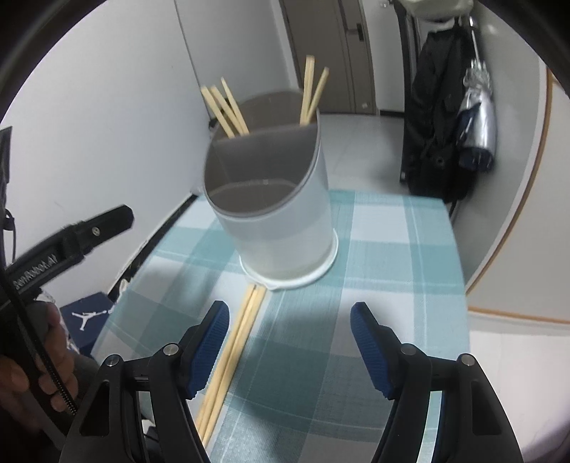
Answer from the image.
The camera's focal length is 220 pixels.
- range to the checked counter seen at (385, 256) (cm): 23.5
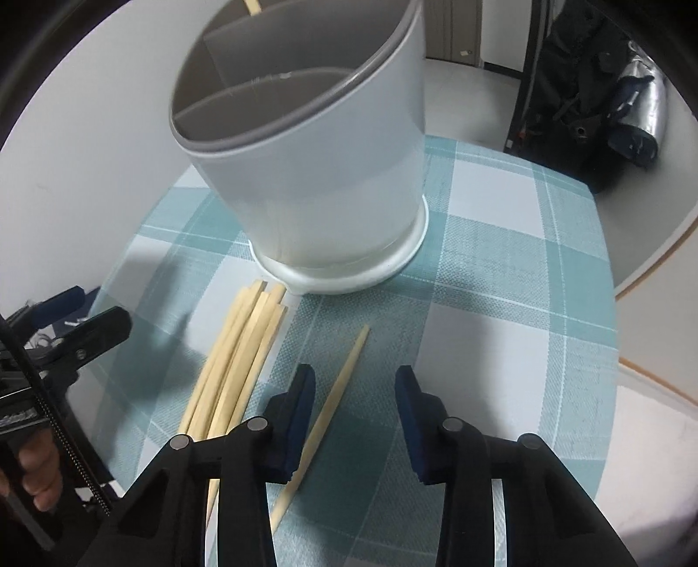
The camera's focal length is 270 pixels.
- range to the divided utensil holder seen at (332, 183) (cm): 8.3
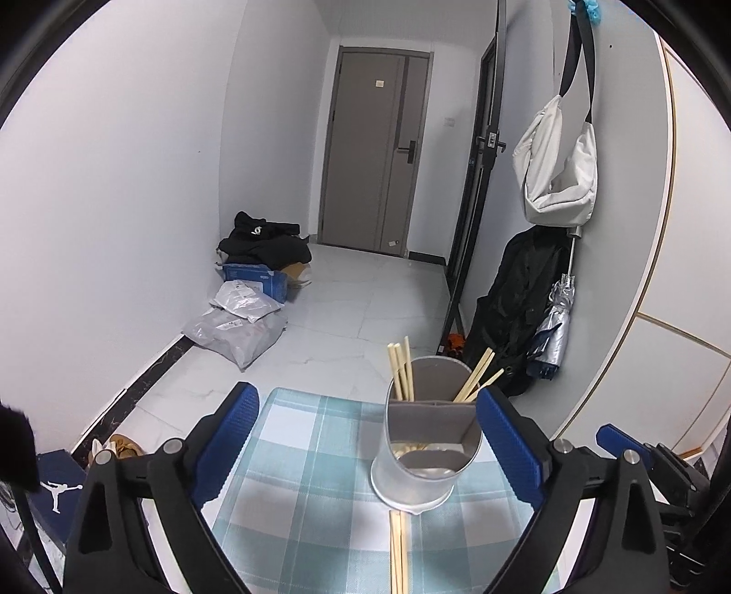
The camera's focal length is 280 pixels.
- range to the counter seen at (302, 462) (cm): 34.5
